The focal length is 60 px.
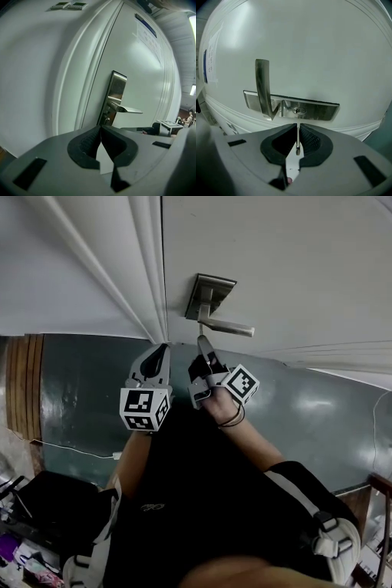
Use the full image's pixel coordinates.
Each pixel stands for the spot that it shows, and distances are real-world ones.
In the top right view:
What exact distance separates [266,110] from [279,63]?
4.44 inches

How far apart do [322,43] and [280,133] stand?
193mm

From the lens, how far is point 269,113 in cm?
12.2

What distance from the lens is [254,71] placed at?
0.465ft

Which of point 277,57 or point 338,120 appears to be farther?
point 338,120

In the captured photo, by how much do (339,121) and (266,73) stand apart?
0.288 metres

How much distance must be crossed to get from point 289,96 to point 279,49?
126 millimetres

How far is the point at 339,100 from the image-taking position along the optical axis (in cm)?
15.1

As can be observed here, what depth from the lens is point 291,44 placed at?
0.345ft

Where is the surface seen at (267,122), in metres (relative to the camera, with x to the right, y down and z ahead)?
(-0.112, 0.102, 0.226)

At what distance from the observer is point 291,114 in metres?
0.178

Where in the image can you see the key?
(297, 144)

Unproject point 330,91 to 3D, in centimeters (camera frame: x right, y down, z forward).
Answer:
(10.2, -1.7, 14.4)

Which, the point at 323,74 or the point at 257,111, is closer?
the point at 323,74

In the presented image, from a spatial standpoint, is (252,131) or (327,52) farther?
(252,131)

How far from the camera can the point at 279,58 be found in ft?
0.400

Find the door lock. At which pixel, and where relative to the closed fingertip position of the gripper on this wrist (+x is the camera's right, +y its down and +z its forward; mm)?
(299, 111), offset (15, -8, 62)

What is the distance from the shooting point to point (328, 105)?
0.513 ft

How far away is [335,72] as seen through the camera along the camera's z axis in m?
0.120
